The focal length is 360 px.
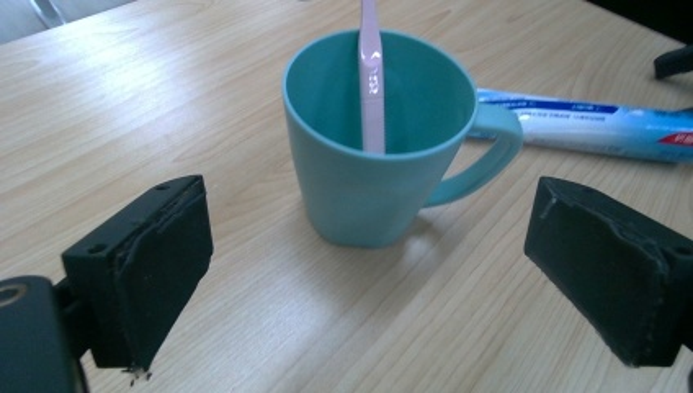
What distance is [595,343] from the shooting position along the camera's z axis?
0.201m

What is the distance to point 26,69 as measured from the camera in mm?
291

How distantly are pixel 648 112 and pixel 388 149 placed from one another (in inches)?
7.94

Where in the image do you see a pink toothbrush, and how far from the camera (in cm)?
[370,74], 17.8 cm

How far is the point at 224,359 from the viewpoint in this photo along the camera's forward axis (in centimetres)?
18.3

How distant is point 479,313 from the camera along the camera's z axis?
0.206 meters

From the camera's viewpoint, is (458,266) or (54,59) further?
(54,59)

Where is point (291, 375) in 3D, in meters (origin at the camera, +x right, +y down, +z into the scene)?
(-0.028, 0.092, 0.182)

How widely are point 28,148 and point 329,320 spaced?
0.243 m

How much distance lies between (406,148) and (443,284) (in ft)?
0.287

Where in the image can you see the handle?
[482,161]

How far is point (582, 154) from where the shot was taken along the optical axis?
28.3 centimetres

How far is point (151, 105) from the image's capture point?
27.9cm

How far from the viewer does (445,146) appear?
14.0 cm

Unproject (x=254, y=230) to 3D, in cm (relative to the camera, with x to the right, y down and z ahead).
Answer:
(-5.9, 2.1, 22.6)

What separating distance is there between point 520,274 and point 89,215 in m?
0.275

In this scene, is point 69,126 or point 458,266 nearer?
point 458,266

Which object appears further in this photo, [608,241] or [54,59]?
[54,59]

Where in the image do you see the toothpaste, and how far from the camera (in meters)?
(587, 130), 0.263 meters

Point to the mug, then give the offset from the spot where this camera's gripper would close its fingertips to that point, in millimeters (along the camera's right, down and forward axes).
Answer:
(373,158), offset (0, -17, 23)

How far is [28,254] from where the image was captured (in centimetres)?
20.7
